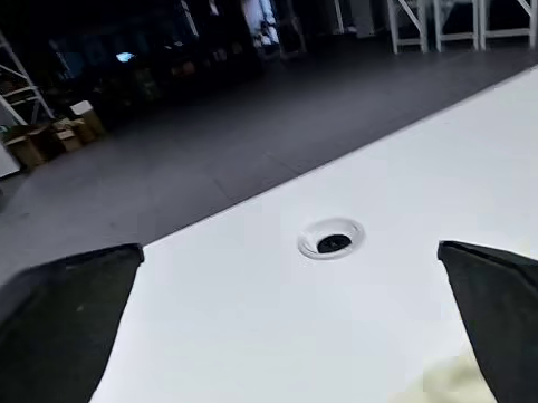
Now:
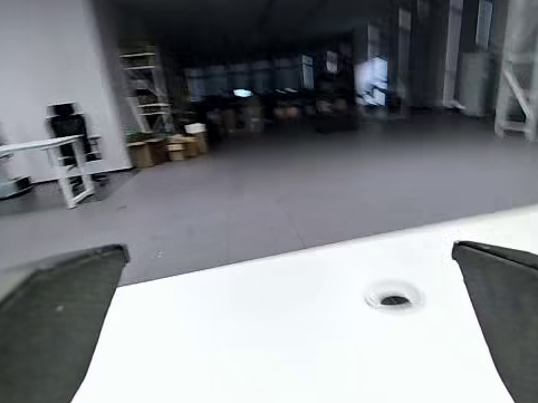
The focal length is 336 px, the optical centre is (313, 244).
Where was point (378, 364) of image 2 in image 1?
[332, 317]
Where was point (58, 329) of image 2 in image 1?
on the gripper
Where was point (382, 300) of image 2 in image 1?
[318, 244]
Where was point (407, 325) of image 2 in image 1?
[355, 263]
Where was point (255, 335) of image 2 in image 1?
[180, 325]
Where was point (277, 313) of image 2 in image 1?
[203, 291]
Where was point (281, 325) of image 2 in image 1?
[211, 304]
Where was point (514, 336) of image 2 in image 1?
on the gripper
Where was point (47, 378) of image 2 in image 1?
on the gripper
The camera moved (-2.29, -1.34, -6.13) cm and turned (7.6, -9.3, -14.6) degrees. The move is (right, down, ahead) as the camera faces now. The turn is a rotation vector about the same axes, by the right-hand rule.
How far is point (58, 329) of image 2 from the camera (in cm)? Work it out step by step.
Same point in image 1: it moves with the camera, so can't triangulate
Estimated depth ≈ 6.7 cm
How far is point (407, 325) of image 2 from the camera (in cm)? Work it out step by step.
Same point in image 1: (355, 263)
Lens distortion: small
Without the rotation = (355, 263) rotated by (-7.6, 9.3, 14.6) degrees = (400, 327)
Parallax in x = 400 - 407 = -7 px, too small to triangulate
Estimated depth ≈ 33.3 cm
